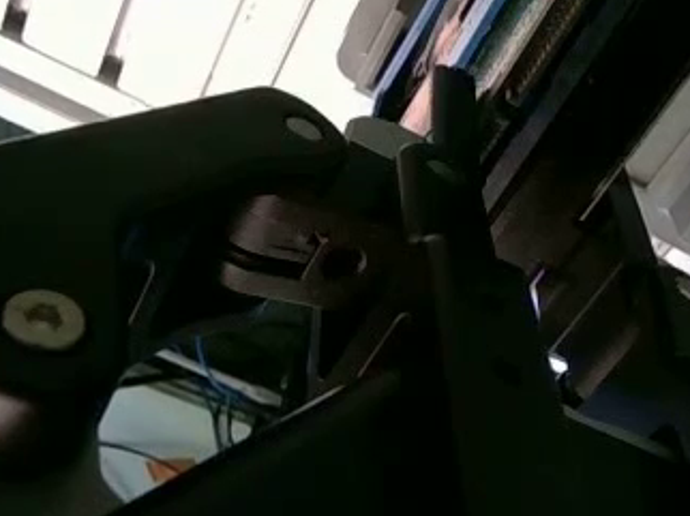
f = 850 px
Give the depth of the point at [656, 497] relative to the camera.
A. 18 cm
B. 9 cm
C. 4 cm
B
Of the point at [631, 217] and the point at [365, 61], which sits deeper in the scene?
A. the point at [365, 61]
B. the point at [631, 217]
A
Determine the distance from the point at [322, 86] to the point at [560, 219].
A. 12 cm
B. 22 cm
B
